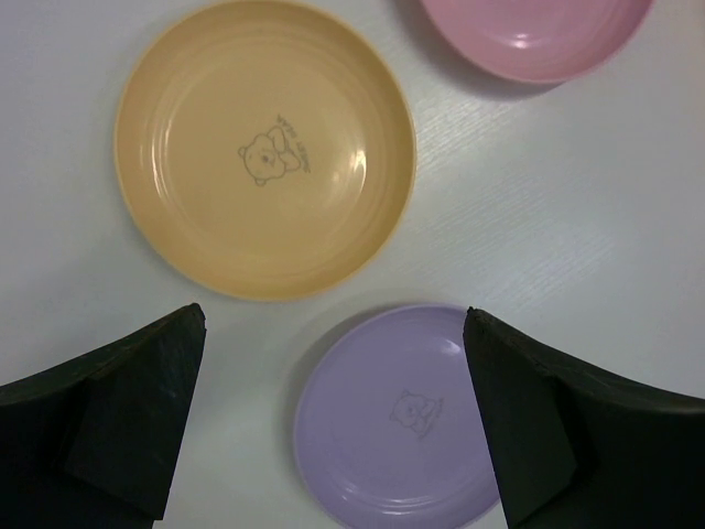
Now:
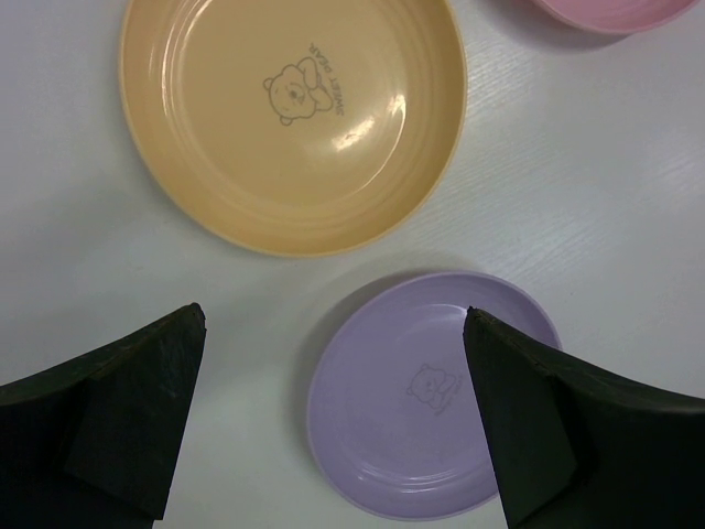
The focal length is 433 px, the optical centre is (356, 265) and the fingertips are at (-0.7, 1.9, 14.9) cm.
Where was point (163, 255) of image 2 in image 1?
[158, 304]
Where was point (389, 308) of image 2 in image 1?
[367, 340]
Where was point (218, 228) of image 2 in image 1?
[203, 280]
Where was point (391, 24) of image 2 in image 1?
[346, 92]
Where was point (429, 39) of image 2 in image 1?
[380, 101]
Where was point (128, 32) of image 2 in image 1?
[120, 125]
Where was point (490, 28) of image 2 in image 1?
[437, 86]
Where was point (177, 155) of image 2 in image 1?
[167, 220]
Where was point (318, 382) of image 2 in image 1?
[304, 412]
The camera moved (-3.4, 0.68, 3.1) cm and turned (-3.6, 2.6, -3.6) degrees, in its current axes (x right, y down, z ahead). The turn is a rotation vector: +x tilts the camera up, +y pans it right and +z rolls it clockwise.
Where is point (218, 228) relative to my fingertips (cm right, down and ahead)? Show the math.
In image 1: (203, 280)
Lens distortion: small
Corrected for the turn = (203, 280) rotated by (3.6, -2.6, 3.6) degrees = (181, 242)
Disparity in x = 181 - 218 = -37 px
Pixels from centre = 181 - 356 = -175 px
Depth = (focal length * move right - pixels from centre * move ahead) / disparity = (433 * (-3.4) - (-175) * 3.1) / (-37) = (-1472.2 - (-542.5)) / (-37) = -929.7 / (-37) = 25.1 cm
Right of the camera = (x - centre x) * depth / focal length = (218 - 356) * 25.1 / 433 = -8.0 cm
Down from the camera = (y - centre y) * depth / focal length = (228 - 265) * 25.1 / 433 = -2.1 cm
Offset = (right, down, depth) - fingertips = (-8.0, -2.1, 25.1) - (-0.7, 1.9, 14.9) = (-7.3, -4.0, 10.2) cm
Would closing now pinch that exact spot? no
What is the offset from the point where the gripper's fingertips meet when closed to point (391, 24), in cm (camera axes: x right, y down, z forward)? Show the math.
In image 1: (346, 92)
Lens distortion: small
Corrected for the turn = (346, 92) rotated by (3.6, -2.6, 3.6) degrees = (338, 58)
Disparity in x = 338 - 391 = -53 px
Pixels from centre = 338 - 356 = -18 px
Depth = (focal length * move right - pixels from centre * move ahead) / disparity = (433 * (-3.4) - (-18) * 3.1) / (-53) = (-1472.2 - (-55.8)) / (-53) = -1416.4 / (-53) = 26.7 cm
Right of the camera = (x - centre x) * depth / focal length = (391 - 356) * 26.7 / 433 = 2.2 cm
Down from the camera = (y - centre y) * depth / focal length = (24 - 265) * 26.7 / 433 = -14.9 cm
Offset = (right, down, depth) - fingertips = (2.2, -14.9, 26.7) - (-0.7, 1.9, 14.9) = (2.9, -16.8, 11.8) cm
Would closing now pinch that exact spot? no
